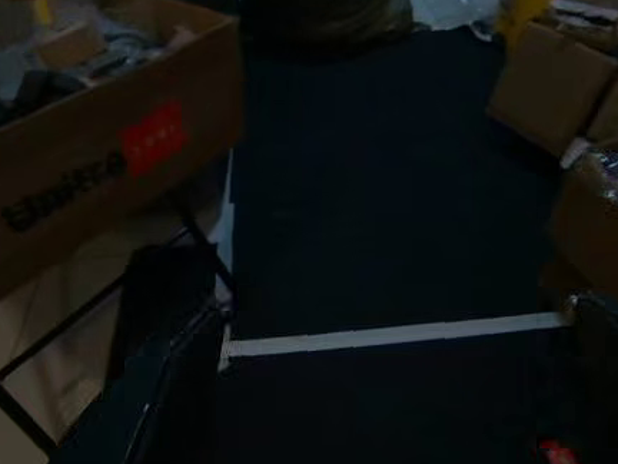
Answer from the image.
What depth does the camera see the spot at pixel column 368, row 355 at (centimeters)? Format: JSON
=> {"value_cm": 102.2}
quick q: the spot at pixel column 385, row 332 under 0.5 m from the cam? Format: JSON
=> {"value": false}
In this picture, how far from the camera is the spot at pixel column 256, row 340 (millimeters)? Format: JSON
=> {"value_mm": 1063}
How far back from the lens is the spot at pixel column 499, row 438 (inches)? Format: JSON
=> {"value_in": 34.9}
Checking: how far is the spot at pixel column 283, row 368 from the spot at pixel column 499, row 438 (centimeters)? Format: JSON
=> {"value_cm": 37.3}
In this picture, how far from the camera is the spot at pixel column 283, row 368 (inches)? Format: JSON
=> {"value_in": 39.9}
